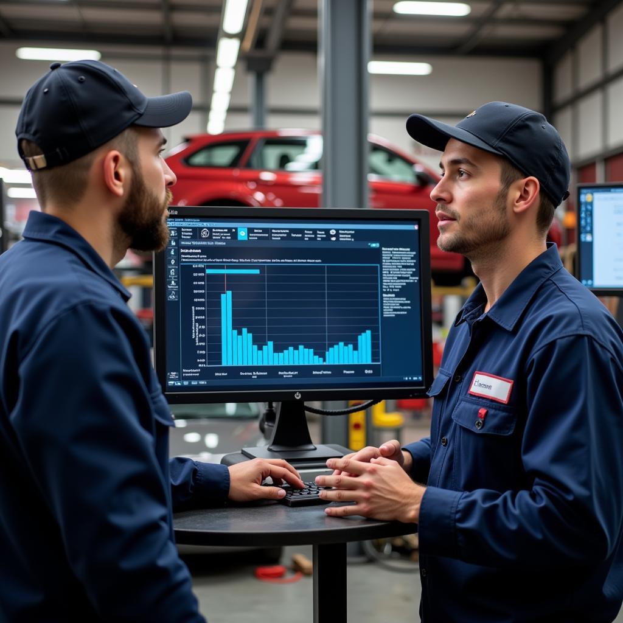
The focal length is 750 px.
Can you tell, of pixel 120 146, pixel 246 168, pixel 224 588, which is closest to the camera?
pixel 120 146

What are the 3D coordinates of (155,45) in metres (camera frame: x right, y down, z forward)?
(-2.65, -4.52, 12.80)

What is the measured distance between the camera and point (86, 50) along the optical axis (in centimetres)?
1245

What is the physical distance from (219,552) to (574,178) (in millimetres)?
10877

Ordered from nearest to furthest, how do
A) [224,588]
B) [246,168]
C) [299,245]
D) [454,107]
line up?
[299,245], [224,588], [246,168], [454,107]

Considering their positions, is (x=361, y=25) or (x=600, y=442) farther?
(x=361, y=25)

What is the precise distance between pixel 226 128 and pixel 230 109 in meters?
0.34

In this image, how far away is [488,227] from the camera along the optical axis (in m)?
1.71

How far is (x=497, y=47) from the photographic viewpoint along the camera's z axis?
13.6 meters

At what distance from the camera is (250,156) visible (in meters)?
7.25

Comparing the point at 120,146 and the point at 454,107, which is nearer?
the point at 120,146

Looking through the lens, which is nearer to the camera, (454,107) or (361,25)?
(361,25)

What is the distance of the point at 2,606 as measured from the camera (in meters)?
1.06

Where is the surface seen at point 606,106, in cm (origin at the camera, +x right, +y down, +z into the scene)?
(462, -320, 1177)

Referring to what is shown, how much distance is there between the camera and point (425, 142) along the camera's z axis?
1.96 meters

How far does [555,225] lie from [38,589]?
291 inches

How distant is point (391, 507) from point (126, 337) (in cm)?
67

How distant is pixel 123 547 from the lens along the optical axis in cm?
100

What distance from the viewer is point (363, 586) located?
4.06m

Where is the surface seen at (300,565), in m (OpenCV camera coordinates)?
(-0.06, 1.44, 4.28)

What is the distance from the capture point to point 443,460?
5.39ft

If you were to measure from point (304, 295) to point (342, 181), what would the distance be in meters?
2.59

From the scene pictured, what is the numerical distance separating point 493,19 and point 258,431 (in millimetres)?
9915
